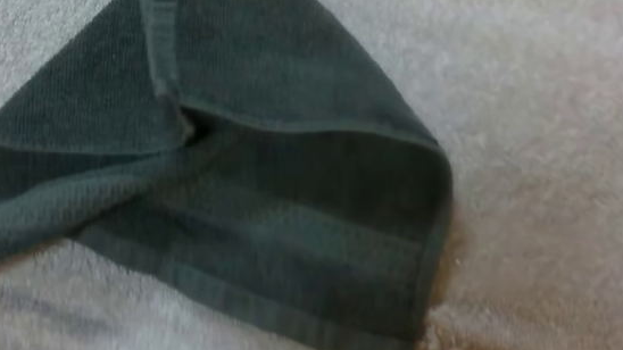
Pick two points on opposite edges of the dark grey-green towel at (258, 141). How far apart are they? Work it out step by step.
True size: about 25.8 cm
Edges: (13, 96), (450, 177)
Apparent size = sqrt((450 - 13)^2 + (177 - 96)^2) = 444 px
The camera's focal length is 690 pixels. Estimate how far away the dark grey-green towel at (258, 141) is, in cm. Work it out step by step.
Distance from the camera = focal length * true size / apparent size = 690 * 25.8 / 444 = 40.1 cm
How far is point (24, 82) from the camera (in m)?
0.413
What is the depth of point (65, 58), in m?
0.411
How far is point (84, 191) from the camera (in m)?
0.392
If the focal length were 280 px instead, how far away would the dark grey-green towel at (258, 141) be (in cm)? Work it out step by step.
Distance from the camera = focal length * true size / apparent size = 280 * 25.8 / 444 = 16.3 cm
